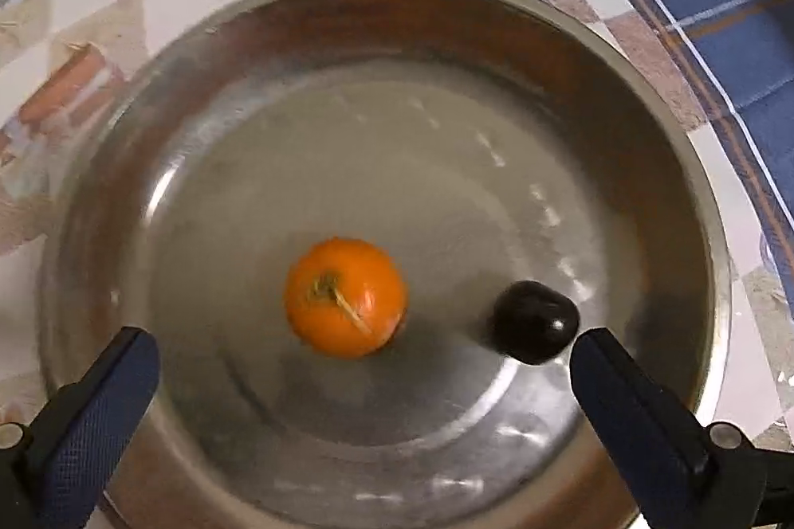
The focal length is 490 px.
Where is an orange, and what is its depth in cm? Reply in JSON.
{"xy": [343, 293], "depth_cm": 13.7}
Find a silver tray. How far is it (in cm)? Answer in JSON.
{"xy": [427, 491], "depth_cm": 14.3}
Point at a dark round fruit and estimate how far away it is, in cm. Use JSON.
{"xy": [533, 322], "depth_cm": 13.4}
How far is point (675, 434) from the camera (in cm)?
6.2
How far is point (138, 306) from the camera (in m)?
0.175
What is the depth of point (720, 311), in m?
0.116
